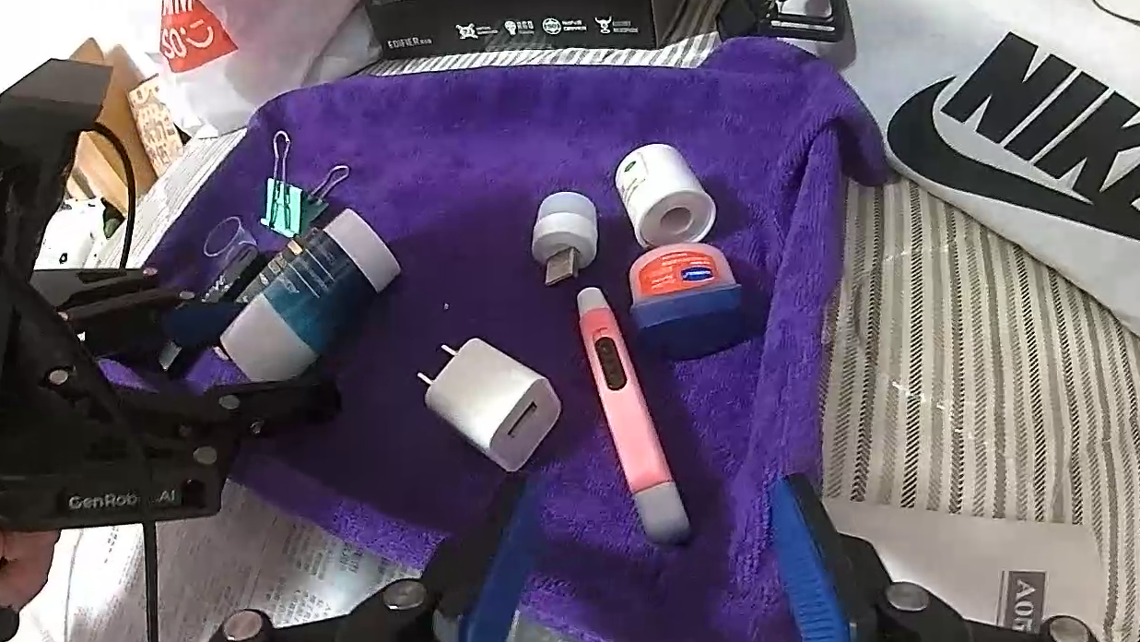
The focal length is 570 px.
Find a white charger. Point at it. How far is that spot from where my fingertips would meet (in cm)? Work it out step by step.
Where the fingertips would meet: pixel (661, 499), depth ≈ 12.9 cm
White charger: pixel (497, 403), depth ≈ 15.5 cm
Ahead = object depth - fingertip depth = 15.5 - 12.9 = 2.6 cm
Right of the fingertips ≈ -4.6 cm
Down from the fingertips ≈ -2.0 cm
Total distance = √(ahead² + right² + down²) = √(2.6² + (-4.6)² + (-2.0)²) = 5.6 cm
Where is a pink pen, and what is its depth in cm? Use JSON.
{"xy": [627, 408], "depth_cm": 16.2}
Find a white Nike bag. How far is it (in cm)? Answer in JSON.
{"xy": [1058, 38], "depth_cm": 12.5}
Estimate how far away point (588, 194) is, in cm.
23.4
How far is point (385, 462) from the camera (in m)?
0.176
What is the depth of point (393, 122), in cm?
27.1
